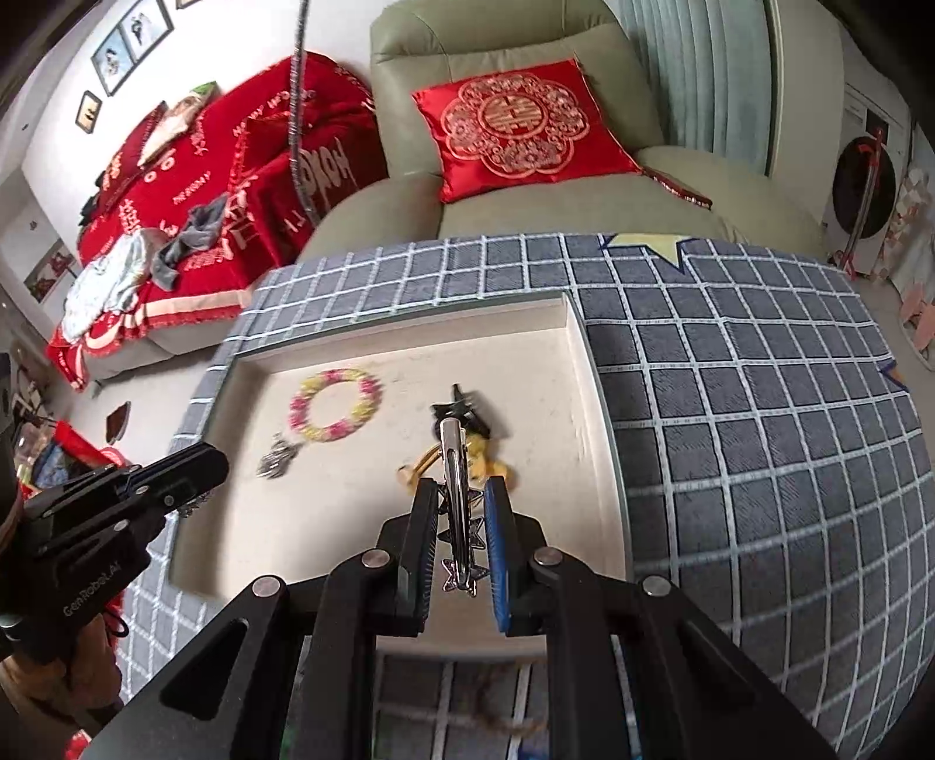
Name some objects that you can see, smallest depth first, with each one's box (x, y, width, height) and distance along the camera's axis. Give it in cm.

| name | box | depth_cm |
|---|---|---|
| silver charm | [257, 433, 44, 46] | 24.0 |
| white tray | [169, 293, 461, 364] | 24.3 |
| pink and yellow bracelet | [289, 368, 91, 74] | 24.8 |
| red pillow | [413, 60, 228, 143] | 56.0 |
| red blanket | [47, 53, 340, 337] | 65.3 |
| gray cloth | [150, 192, 78, 100] | 84.8 |

